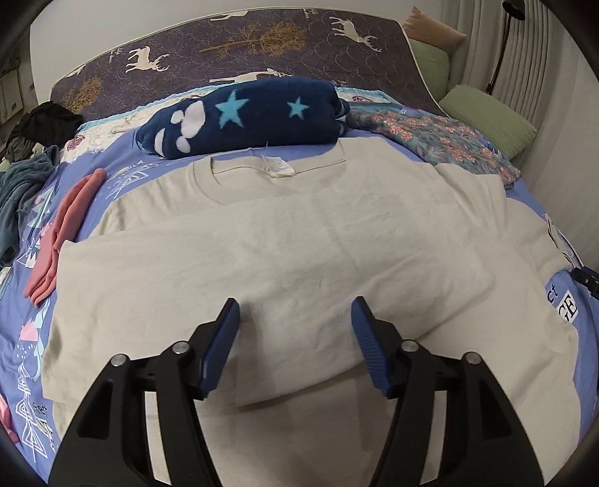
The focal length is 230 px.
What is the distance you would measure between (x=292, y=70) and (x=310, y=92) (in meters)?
0.684

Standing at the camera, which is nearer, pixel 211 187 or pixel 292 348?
pixel 292 348

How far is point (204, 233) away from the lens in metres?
0.169

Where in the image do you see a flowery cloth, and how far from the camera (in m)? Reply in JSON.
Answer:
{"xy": [431, 139], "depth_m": 0.287}

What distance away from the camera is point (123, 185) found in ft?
0.835

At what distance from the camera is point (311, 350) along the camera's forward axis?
117mm

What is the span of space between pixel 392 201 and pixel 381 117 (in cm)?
22.4

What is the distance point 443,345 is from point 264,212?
162 millimetres

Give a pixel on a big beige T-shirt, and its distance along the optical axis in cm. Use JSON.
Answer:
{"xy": [300, 240], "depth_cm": 16.6}

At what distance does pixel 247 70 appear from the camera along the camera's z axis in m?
0.689

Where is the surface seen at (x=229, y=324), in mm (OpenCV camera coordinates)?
(-30, 35, 94)

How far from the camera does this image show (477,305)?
4.93 inches

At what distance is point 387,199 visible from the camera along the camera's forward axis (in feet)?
0.659

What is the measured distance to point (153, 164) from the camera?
322 mm

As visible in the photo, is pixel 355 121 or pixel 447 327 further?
pixel 355 121

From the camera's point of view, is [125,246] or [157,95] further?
[157,95]

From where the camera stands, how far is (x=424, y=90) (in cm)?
81.0

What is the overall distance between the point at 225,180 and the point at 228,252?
3.40 inches

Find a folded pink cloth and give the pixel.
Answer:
(60, 240)

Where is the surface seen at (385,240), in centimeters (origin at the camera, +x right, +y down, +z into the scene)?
(6.7, -0.2, 16.7)

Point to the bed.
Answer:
[124, 176]
